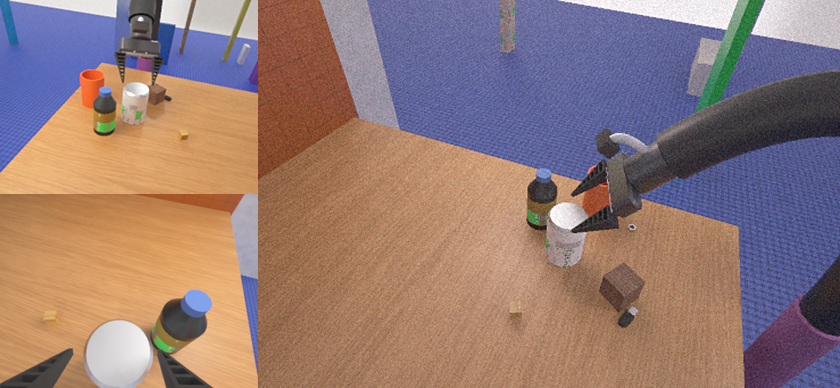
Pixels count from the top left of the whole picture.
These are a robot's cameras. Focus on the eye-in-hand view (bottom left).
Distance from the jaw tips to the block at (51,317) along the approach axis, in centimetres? 12.4
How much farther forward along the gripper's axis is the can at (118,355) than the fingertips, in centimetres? 0.7
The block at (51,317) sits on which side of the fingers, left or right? left
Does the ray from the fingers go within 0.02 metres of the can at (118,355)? yes
